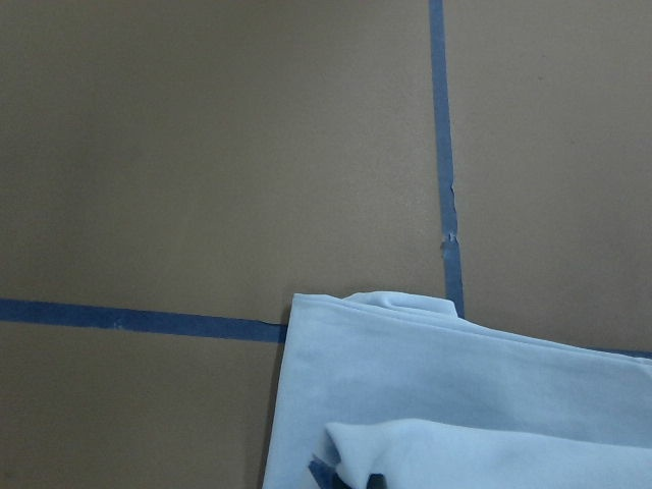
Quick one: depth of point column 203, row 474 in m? 0.205 m
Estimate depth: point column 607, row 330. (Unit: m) 0.263 m
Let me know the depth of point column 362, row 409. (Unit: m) 0.222 m
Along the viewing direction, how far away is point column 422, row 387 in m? 0.229 m
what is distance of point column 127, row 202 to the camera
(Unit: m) 0.241 m
